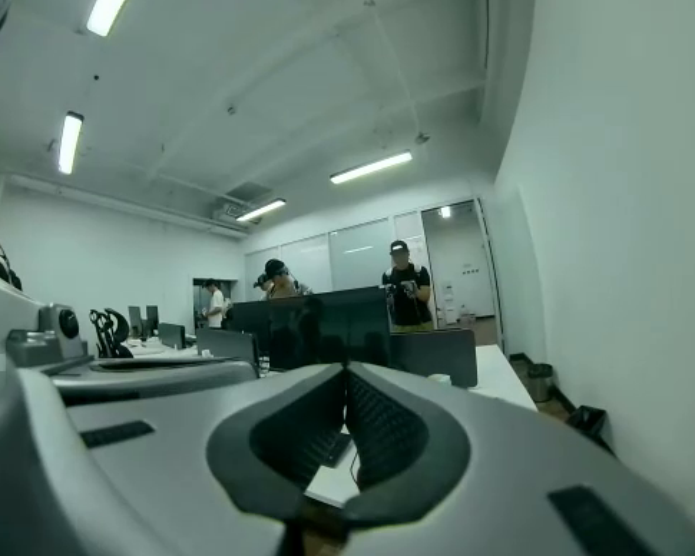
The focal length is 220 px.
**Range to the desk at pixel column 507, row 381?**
About 0.72 metres.

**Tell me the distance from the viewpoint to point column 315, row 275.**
About 4.01 metres.

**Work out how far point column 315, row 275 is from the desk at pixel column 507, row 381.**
About 3.55 metres.

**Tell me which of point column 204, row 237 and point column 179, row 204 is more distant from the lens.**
Point column 204, row 237.

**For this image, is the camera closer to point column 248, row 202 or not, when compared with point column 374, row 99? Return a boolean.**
False

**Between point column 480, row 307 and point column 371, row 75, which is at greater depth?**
Point column 480, row 307.

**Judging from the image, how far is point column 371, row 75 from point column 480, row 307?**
About 3.44 metres.

